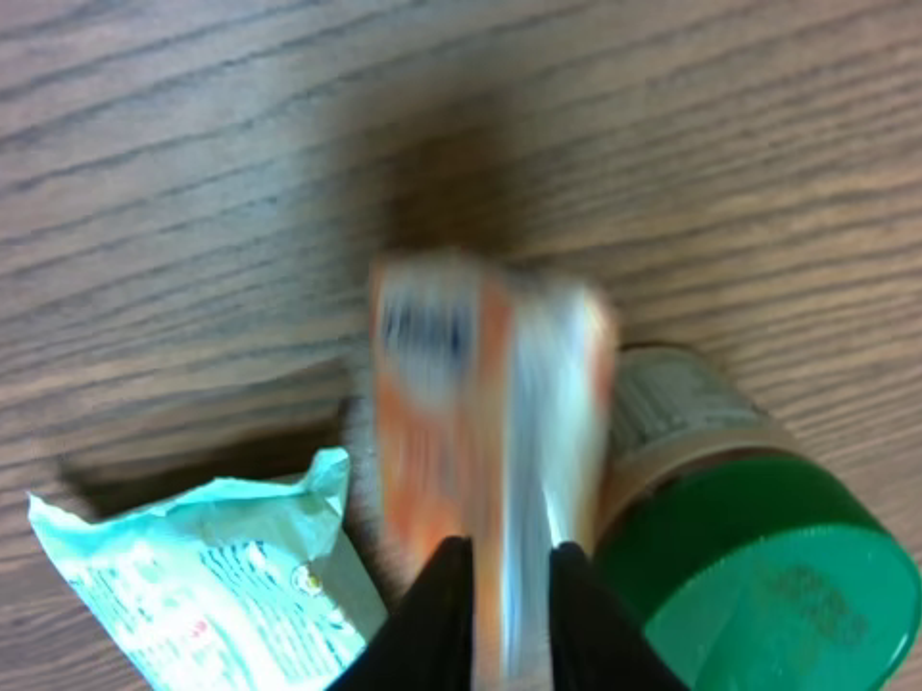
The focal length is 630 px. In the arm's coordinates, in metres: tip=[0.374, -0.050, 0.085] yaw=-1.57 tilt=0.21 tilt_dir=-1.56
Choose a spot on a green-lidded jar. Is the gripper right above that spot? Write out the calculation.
Green-lidded jar: at (753, 559)
Going straight down, the gripper lands at: (450, 337)
Gap right in the picture ≈ 0.045 m
Gap up in the picture ≈ -0.011 m
Picture right, in the arm's axes = (cos(yaw), sin(yaw)) = (cos(-1.57), sin(-1.57)) = (0.001, -1.000)
Picture up, in the arm's axes = (-sin(yaw), cos(yaw)) = (1.000, 0.001)
Move = gap right × picture right + gap up × picture up = 0.045 × (0.001, -1.000) + (-0.011) × (1.000, 0.001) = (-0.011, -0.045) m
Goal = tip + move = (0.374, -0.050) + (-0.011, -0.045) = (0.363, -0.095) m
Length of the move = √((-0.011)² + (-0.045)²) = 0.046 m
Lined up (within 0.02 m)? 0.046 ≥ 0.02, so no
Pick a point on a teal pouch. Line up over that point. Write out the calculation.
Teal pouch: at (198, 578)
Going straight down, the gripper lands at: (450, 337)
Gap right in the picture ≈ -0.070 m
Gap up in the picture ≈ -0.051 m
Picture right, in the arm's axes = (cos(yaw), sin(yaw)) = (cos(-1.57), sin(-1.57)) = (0.001, -1.000)
Picture up, in the arm's axes = (-sin(yaw), cos(yaw)) = (1.000, 0.001)
Move = gap right × picture right + gap up × picture up = -0.070 × (0.001, -1.000) + (-0.051) × (1.000, 0.001) = (-0.051, 0.070) m
Goal = tip + move = (0.374, -0.050) + (-0.051, 0.070) = (0.323, 0.020) m
Length of the move = √((-0.051)² + 0.070²) = 0.087 m
Lined up before the move (within 0.02 m)? 0.087 ≥ 0.02, so no
